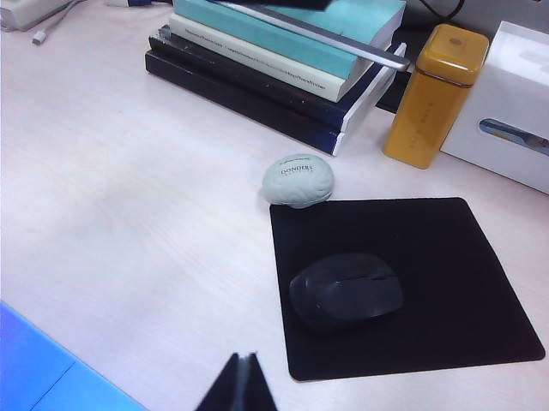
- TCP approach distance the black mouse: 17.4 centimeters
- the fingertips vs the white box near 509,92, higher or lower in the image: lower
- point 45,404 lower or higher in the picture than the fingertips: lower
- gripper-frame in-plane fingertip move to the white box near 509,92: right by 24.1 centimeters, down by 3.1 centimeters
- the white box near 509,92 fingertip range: 42.7 centimeters
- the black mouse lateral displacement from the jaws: right by 5.8 centimeters
